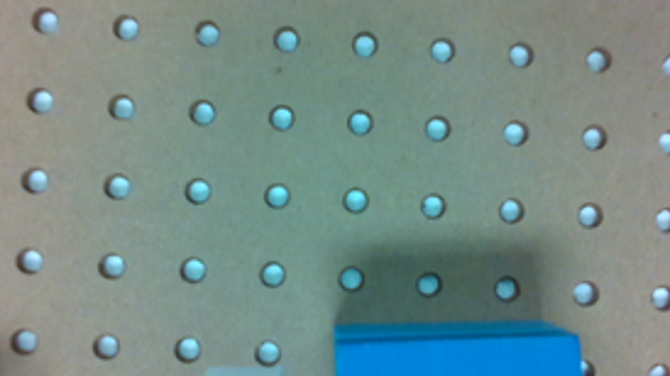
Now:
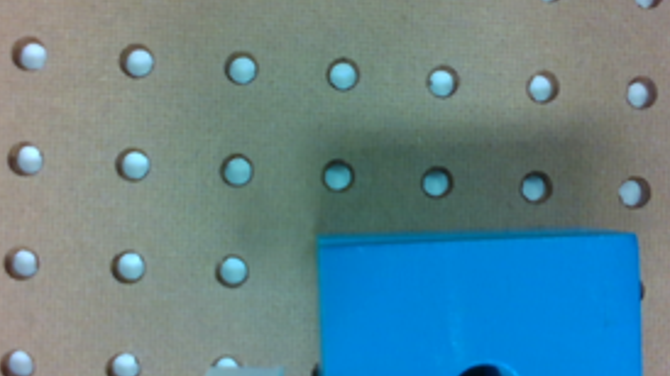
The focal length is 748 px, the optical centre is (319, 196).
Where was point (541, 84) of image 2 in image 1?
[511, 207]
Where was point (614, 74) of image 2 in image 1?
[568, 201]
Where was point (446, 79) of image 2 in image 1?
[436, 203]
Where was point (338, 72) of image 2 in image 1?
[352, 197]
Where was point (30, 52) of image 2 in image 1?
[117, 184]
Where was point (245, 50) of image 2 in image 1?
[280, 182]
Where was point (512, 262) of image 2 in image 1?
[482, 356]
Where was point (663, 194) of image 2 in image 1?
[609, 295]
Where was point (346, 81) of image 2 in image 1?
[358, 204]
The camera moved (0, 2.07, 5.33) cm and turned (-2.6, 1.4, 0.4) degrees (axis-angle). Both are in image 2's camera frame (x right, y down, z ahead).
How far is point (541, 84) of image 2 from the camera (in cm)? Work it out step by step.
Same point in image 1: (511, 207)
Lens distortion: small
With the camera's turn undone = (511, 207) rotated by (2.6, -1.4, -0.4) degrees = (492, 172)
Disparity in y = 172 - 84 = 88 px
Pixels from centre = 172 - 196 = -24 px
Depth = (focal length · move down - pixels from centre · move ahead) / disparity = (748 · 2.07 - (-24) · 5.33) / 88 = (1548.36 - (-127.92)) / 88 = 1676.28 / 88 = 19.0 cm
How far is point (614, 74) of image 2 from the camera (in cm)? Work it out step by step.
Same point in image 1: (568, 201)
Lens distortion: small
With the camera's turn undone = (568, 201) rotated by (2.6, -1.4, -0.4) degrees = (548, 165)
Disparity in y = 165 - 74 = 91 px
Pixels from centre = 165 - 196 = -31 px
Depth = (focal length · move down - pixels from centre · move ahead) / disparity = (748 · 2.07 - (-31) · 5.33) / 91 = (1548.36 - (-165.23)) / 91 = 1713.59 / 91 = 18.8 cm
